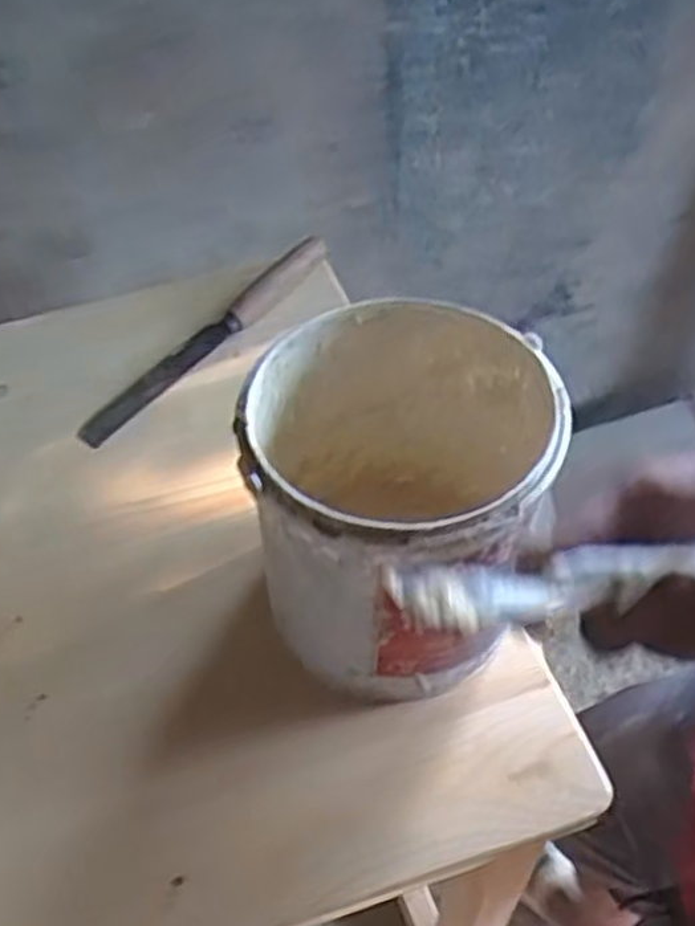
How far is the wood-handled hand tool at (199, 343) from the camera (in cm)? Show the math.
Edges: (84, 444), (324, 242)
Actual size parallel to the image plane ≈ 27.6 cm
Size in pixels = √((324 − 84)² + (444 − 242)²) = 314 px
Focal length ≈ 920 px
Depth = focal length × actual size / size in pixels = 920 × 27.6 / 314 = 80.9 cm
